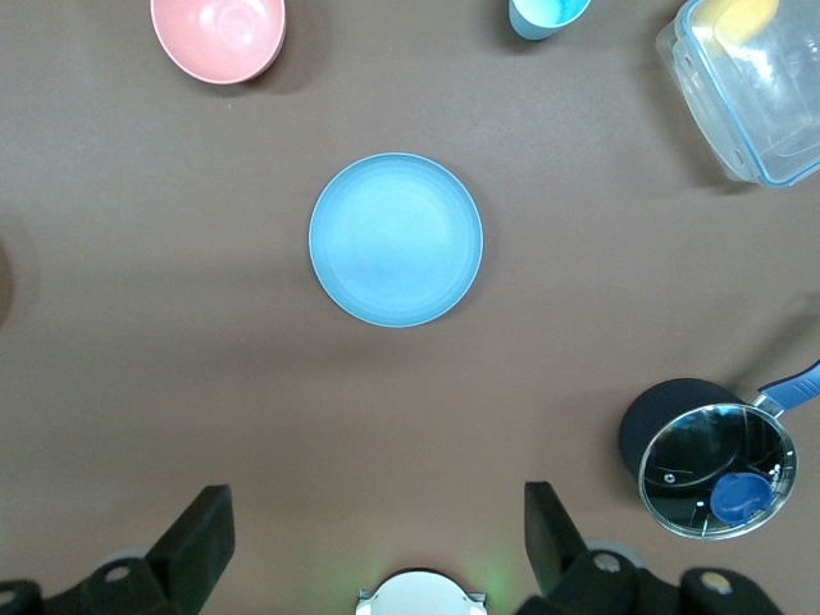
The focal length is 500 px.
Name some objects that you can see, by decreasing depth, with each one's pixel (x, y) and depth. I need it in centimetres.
blue plate: [396, 240]; 59.0 cm
pink bowl: [214, 41]; 54.2 cm
clear plastic container: [747, 72]; 47.6 cm

